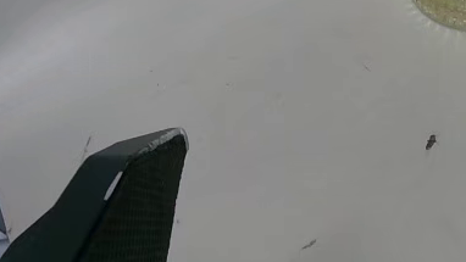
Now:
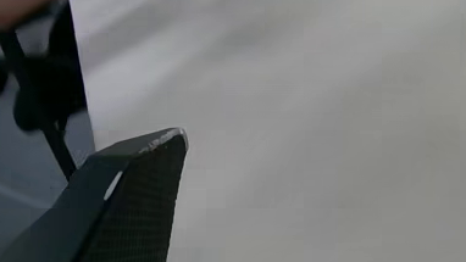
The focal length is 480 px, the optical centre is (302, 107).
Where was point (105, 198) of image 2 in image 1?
on the gripper
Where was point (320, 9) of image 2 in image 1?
out of view
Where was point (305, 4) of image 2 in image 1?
out of view
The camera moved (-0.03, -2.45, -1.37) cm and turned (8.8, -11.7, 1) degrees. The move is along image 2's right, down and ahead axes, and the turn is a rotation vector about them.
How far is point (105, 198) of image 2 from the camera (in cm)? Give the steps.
In image 1: it moves with the camera, so can't triangulate
Depth ≈ 6.6 cm
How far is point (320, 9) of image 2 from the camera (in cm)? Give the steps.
In image 1: out of view, so can't triangulate
Depth ≈ 37.2 cm
